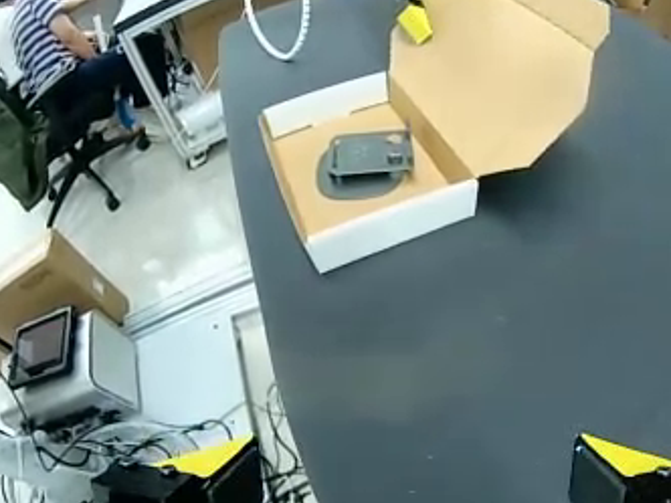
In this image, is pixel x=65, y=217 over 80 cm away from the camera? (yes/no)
Yes.
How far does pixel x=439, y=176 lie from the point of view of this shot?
Approx. 37.8 cm.
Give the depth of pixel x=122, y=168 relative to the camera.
Approx. 190.4 cm.
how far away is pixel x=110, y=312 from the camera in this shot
Approx. 124.4 cm.
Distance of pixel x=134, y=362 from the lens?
Approx. 111.3 cm.
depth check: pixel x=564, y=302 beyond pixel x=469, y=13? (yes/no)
No.
